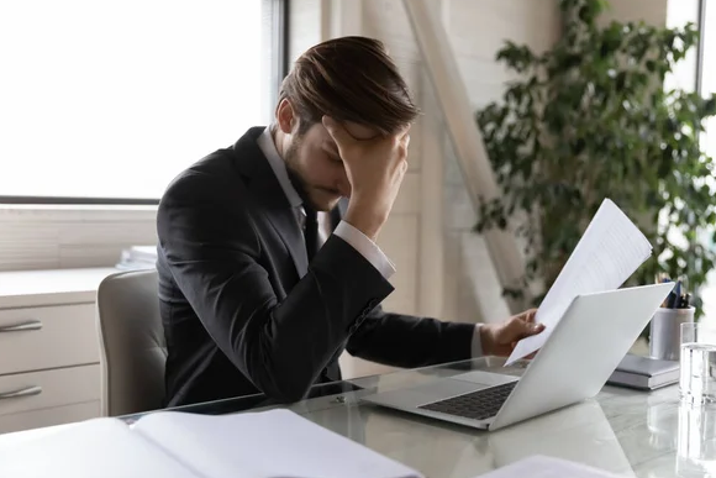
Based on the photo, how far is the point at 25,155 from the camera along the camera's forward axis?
222 cm

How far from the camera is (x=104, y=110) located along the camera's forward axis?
236cm

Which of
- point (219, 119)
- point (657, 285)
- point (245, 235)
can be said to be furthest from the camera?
point (219, 119)

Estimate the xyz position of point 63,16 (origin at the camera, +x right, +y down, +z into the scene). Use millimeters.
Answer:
(-882, -665, 2256)

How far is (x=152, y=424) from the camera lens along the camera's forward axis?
83 cm

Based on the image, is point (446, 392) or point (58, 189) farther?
point (58, 189)

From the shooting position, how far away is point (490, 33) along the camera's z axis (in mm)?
3143

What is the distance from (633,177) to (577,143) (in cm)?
24

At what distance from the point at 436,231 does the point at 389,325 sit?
1460mm

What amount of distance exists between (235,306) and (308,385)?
0.16m

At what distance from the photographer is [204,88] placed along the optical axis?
258cm

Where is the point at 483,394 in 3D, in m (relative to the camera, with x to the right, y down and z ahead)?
(0.18, 0.22, 1.06)

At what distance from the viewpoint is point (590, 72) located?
279 centimetres

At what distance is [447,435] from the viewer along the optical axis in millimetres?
870

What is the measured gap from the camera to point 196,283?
114 cm

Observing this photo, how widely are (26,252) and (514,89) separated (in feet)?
5.95

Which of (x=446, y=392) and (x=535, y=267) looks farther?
(x=535, y=267)

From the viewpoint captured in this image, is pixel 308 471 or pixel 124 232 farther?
pixel 124 232

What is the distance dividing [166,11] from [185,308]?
1531 mm

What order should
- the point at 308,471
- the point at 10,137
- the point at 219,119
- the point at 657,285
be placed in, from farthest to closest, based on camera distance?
the point at 219,119 → the point at 10,137 → the point at 657,285 → the point at 308,471

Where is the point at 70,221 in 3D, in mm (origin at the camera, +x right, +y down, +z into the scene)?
(-859, -52, 2254)

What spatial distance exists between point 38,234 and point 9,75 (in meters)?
0.46

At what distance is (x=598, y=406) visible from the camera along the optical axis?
1.03 metres
